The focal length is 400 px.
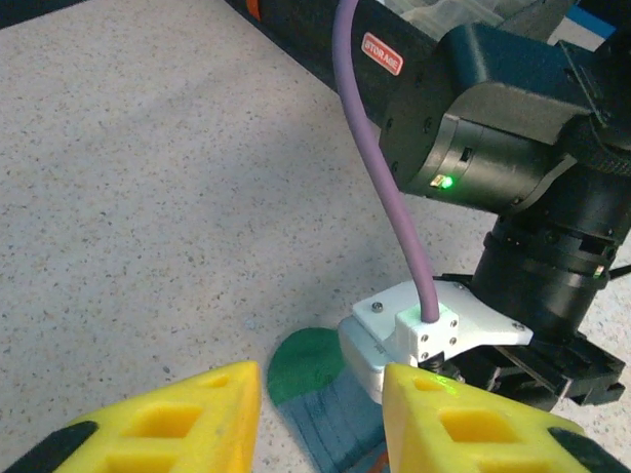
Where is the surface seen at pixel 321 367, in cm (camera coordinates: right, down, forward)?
(0.4, 9.0, 27.4)

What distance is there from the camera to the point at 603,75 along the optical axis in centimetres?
16.2

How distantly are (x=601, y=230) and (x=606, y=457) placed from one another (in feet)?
0.50

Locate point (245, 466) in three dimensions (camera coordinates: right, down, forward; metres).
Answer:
(-0.014, 0.048, 0.082)

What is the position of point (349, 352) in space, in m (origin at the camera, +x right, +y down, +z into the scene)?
(0.016, 0.056, 0.193)

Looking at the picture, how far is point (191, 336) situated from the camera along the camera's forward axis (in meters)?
0.28

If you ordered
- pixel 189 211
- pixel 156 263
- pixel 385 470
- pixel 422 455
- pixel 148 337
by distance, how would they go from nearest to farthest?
1. pixel 422 455
2. pixel 385 470
3. pixel 148 337
4. pixel 156 263
5. pixel 189 211

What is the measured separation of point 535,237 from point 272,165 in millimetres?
245

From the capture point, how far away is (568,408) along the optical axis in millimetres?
293

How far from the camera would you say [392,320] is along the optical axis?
18.8 centimetres

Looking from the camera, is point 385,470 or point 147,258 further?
point 147,258

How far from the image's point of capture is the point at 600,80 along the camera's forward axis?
0.521ft

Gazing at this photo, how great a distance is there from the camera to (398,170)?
0.17m

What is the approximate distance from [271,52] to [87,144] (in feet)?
0.73

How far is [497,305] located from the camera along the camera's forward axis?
0.658 feet

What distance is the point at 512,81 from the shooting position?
0.14m

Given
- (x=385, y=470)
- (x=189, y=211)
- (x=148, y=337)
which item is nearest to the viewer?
(x=385, y=470)

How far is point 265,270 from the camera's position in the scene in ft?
1.05

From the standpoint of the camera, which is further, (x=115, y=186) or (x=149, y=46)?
(x=149, y=46)

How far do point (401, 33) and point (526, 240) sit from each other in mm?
233

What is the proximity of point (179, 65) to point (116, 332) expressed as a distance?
11.48 inches

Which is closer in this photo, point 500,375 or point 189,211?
point 500,375
